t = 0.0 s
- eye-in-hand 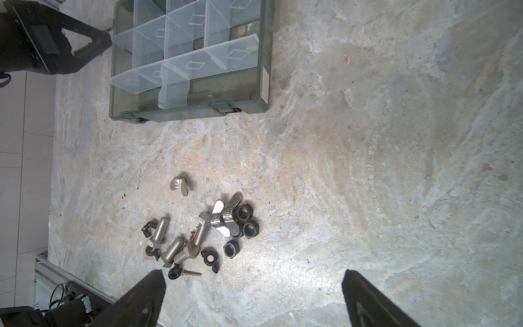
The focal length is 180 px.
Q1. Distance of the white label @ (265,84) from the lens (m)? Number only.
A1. 0.228

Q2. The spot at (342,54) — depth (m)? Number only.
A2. 0.217

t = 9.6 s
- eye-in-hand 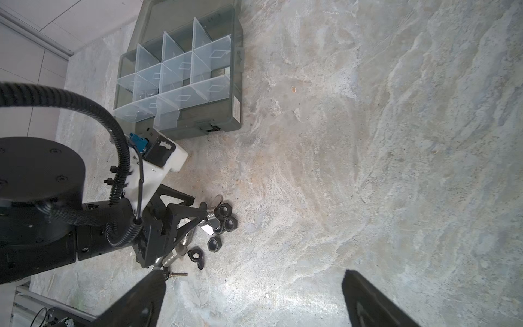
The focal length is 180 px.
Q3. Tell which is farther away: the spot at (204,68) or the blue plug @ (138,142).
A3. spot at (204,68)

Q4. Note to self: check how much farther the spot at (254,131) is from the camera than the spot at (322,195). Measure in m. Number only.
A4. 0.057

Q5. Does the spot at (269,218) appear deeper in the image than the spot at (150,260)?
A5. yes

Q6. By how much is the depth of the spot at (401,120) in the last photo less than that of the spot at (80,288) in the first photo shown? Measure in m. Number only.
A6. 0.211

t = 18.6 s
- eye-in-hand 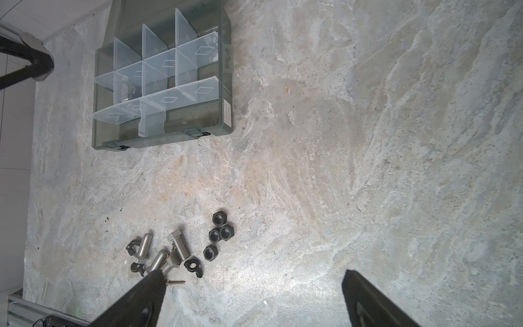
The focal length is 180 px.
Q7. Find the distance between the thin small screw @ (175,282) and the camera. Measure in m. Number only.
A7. 0.336

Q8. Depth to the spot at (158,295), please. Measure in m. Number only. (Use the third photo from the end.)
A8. 0.084

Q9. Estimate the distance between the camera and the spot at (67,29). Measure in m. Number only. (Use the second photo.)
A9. 0.584

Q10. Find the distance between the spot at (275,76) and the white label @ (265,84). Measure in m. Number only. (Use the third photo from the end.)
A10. 0.036

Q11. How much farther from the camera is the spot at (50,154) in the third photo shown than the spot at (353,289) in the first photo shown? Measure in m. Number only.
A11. 0.438

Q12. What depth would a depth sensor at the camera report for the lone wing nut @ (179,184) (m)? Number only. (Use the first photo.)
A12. 0.305

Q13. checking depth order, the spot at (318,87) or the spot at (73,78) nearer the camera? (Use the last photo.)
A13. spot at (318,87)

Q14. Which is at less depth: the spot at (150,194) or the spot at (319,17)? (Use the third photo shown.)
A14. spot at (319,17)

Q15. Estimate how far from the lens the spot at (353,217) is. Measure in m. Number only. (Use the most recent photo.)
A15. 0.242

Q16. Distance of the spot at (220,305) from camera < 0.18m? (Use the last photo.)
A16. no

